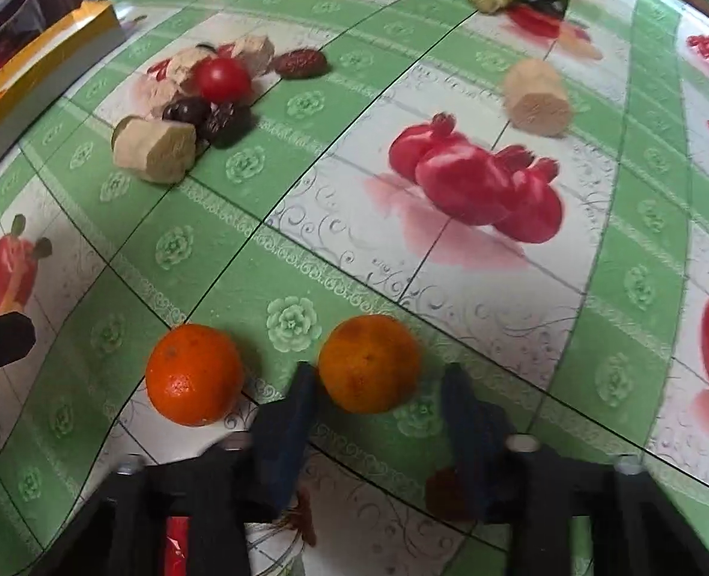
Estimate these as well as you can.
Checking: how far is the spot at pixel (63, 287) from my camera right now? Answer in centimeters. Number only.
14.8
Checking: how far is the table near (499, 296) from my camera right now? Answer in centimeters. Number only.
13.8
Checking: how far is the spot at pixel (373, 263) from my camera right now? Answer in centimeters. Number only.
14.6
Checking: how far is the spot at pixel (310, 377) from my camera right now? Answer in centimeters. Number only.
10.9
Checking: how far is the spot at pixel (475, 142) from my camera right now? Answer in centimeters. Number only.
16.8
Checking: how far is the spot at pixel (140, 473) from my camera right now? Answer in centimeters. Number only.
6.5
